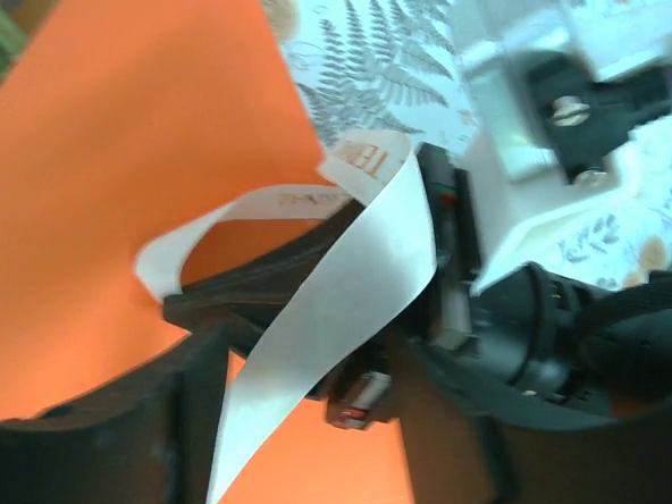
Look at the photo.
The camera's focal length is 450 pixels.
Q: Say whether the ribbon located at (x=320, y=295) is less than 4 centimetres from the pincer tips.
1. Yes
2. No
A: 1. Yes
